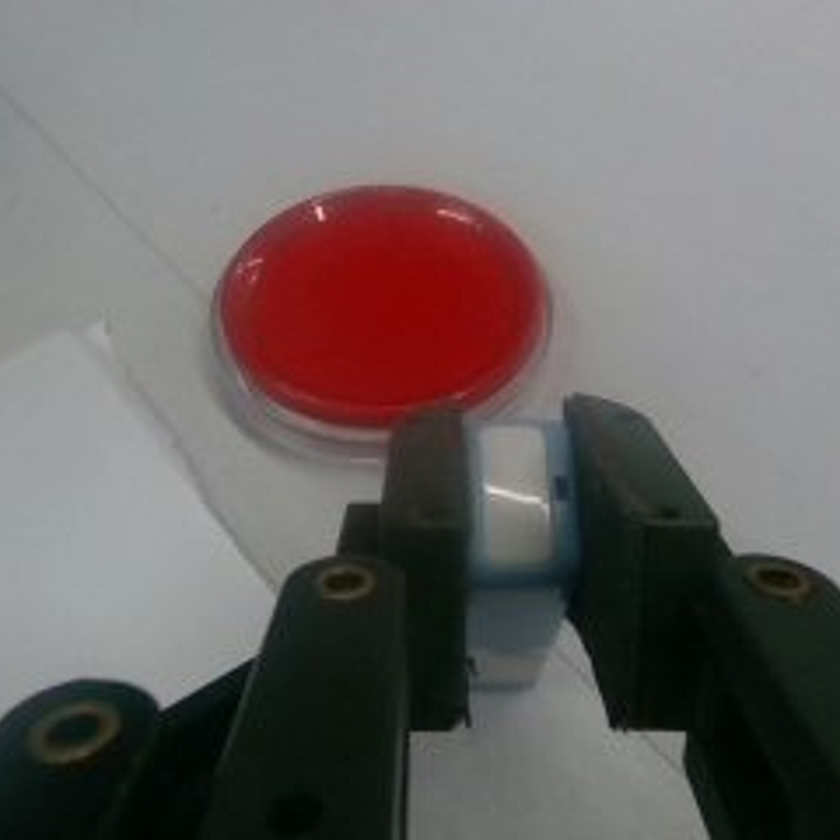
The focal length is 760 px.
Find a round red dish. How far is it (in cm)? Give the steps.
Position in the image: (379, 292)
Endpoints: (221, 343), (537, 267)
Apparent span = √((537 - 221)² + (343 - 267)²) = 325 px
Real span ≈ 7.6 cm
Distance = focal length × real span / apparent span = 760 × 7.6 / 325 = 17.8 cm
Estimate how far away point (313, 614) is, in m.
0.07
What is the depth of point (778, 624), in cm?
6.4
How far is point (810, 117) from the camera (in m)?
0.25
